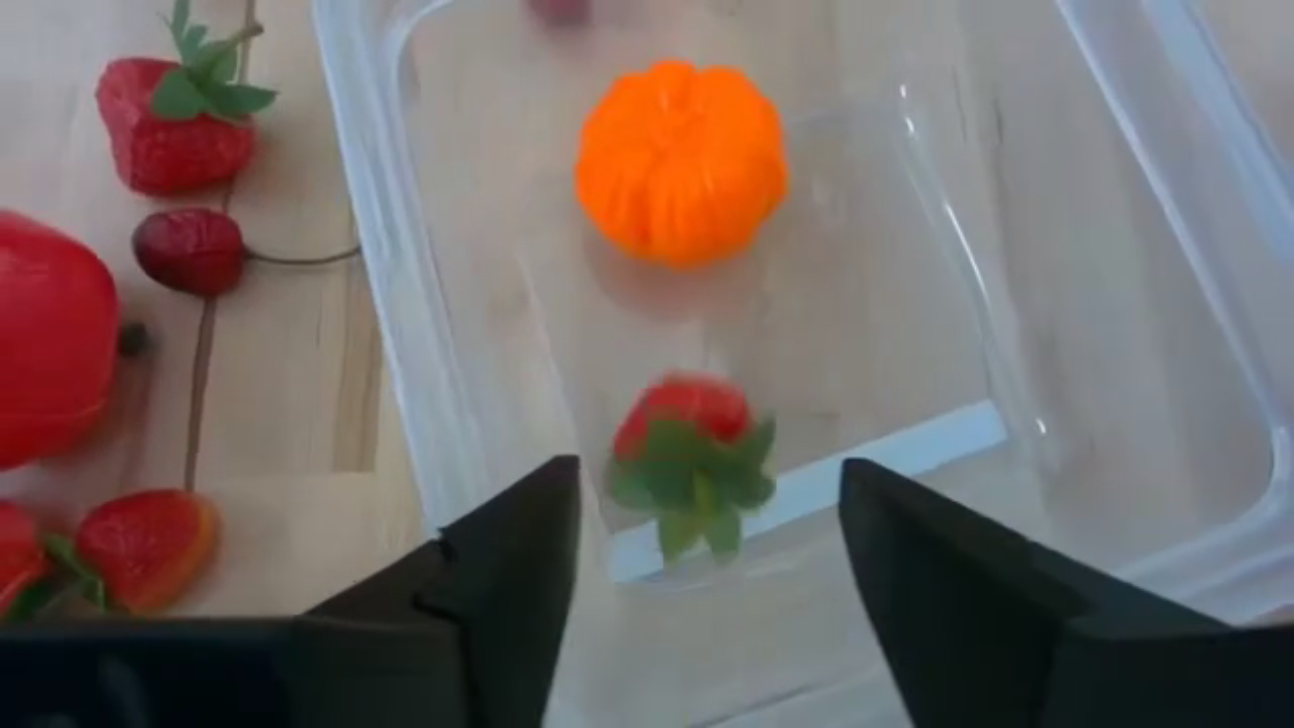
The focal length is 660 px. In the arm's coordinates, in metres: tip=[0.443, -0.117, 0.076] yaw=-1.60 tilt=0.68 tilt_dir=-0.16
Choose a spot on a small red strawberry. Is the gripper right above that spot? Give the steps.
Small red strawberry: at (690, 456)
Going straight down, the gripper lands at: (690, 503)
Gap right in the image ≈ 0.001 m
Gap up in the image ≈ 0.010 m
Image right, in the arm's axes = (cos(yaw), sin(yaw)) = (cos(-1.60), sin(-1.60)) = (-0.029, -1.000)
Image up, in the arm's axes = (-sin(yaw), cos(yaw)) = (1.000, -0.029)
Move = gap right × image right + gap up × image up = 0.001 × (-0.029, -1.000) + 0.010 × (1.000, -0.029) = (0.010, -0.001) m
Target = tip + move = (0.443, -0.117) + (0.010, -0.001) = (0.453, -0.118) m
Distance to move = √(0.010² + (-0.001)²) = 0.010 m
Lined up (within 0.02 m)? 0.010 < 0.02, so yes
